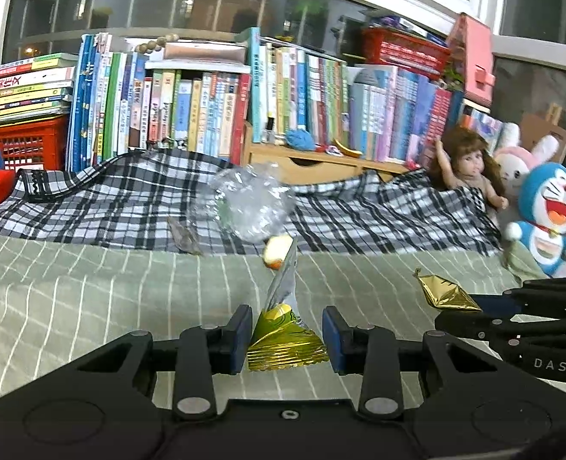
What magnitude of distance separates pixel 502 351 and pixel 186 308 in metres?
0.27

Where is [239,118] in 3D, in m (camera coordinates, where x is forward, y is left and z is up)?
(0.581, 0.083, 0.211)

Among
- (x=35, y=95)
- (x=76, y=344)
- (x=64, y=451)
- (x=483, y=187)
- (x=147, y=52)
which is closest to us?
(x=64, y=451)

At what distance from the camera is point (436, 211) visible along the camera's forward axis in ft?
2.14

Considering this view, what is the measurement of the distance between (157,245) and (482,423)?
0.40 meters

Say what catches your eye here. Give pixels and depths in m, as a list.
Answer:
- gold wrapper (446, 293): 0.203 m
- green striped sheet (77, 291): 0.269 m
- doll (468, 167): 0.617 m
- red crate (22, 145): 0.437 m
- black-and-white plaid blanket (120, 197): 0.510 m

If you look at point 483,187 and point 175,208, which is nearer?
point 175,208

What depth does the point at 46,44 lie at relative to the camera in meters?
0.59

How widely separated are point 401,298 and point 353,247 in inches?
4.96

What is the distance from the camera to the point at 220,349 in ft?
0.32

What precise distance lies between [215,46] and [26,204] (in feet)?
1.46

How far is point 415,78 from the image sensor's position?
64.9cm

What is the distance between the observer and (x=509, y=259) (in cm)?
50.8

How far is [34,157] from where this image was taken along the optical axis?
45.6 centimetres

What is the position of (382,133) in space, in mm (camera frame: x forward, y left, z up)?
(675, -220, 215)

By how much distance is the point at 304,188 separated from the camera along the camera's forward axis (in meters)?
0.64

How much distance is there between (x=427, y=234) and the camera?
1.856 ft

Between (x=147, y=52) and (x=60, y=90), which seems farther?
(x=147, y=52)
